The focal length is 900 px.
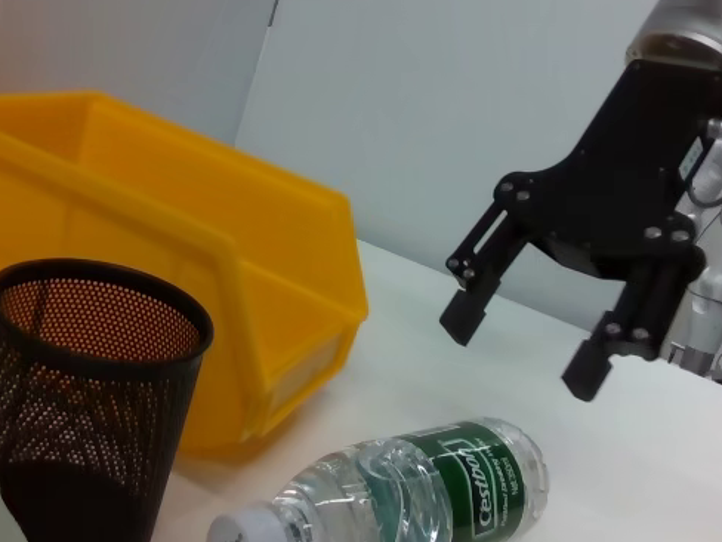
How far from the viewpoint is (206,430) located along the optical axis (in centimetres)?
42.7

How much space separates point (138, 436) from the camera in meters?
0.319

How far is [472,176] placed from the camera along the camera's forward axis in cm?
84.1

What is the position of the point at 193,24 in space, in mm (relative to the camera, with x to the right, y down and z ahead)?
(-134, -197, 711)

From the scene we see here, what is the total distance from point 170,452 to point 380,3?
0.582 meters

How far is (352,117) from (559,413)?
1.182 feet

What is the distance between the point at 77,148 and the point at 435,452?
29.7cm

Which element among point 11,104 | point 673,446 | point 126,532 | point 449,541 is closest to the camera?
point 126,532

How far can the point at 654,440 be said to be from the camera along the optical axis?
0.649 m

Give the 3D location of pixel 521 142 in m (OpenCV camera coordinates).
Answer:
(0.145, -0.116, 0.820)

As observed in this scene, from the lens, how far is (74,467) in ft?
1.030

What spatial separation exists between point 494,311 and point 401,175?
162 millimetres

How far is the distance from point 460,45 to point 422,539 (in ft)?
1.768

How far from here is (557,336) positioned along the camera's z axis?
78.6 centimetres

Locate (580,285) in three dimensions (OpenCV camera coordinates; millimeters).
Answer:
(200, 13, 837)

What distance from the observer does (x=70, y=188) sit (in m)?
0.415

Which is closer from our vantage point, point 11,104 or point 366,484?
point 366,484

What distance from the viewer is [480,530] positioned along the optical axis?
0.407 metres

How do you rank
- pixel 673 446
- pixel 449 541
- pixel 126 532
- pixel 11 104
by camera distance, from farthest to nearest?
pixel 673 446 → pixel 11 104 → pixel 449 541 → pixel 126 532

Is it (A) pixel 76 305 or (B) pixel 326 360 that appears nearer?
(A) pixel 76 305

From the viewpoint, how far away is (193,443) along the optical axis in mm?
433

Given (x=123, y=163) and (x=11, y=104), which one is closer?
(x=11, y=104)

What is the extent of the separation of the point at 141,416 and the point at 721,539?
386mm
